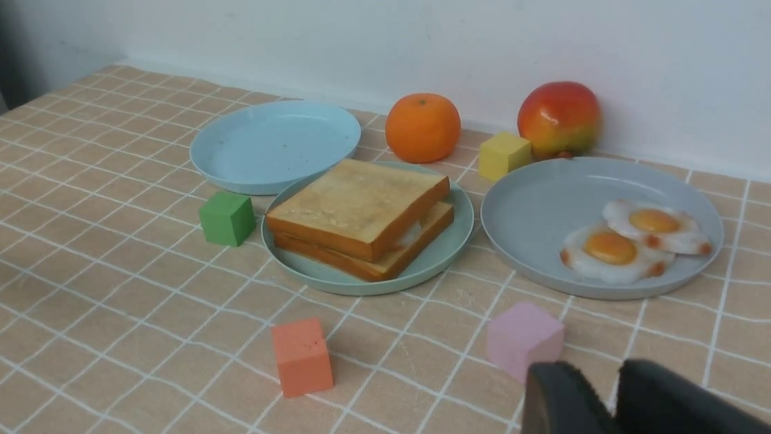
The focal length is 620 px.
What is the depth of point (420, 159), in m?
0.64
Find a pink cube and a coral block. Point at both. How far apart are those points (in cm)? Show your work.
Pink cube: at (525, 334), depth: about 40.1 cm
Coral block: at (299, 340), depth: about 41.4 cm
Gap in the image plane: about 14.6 cm
Depth gap = 41.4 - 40.1 = 1.3 cm
Straight-line distance = sqrt(gap in the image plane^2 + depth gap^2) = sqrt(14.6^2 + 1.3^2) = 14.7 cm
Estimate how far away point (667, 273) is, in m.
0.48
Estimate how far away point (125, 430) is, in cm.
41.1
